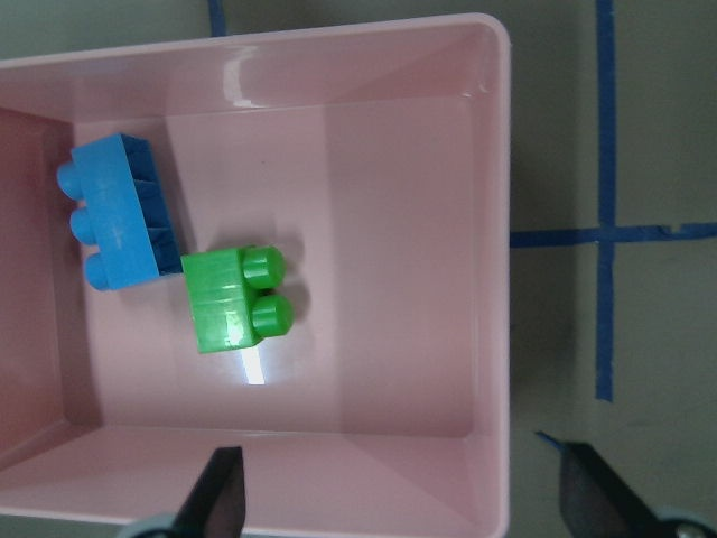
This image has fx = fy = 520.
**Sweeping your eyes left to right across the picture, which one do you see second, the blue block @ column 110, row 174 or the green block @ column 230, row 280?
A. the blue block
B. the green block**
B

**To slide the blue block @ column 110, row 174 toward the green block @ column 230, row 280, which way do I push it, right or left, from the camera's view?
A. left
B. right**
B

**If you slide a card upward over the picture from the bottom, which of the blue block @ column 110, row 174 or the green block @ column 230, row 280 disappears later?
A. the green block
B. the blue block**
B

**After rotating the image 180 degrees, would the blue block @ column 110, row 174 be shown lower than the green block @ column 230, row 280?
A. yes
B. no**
A

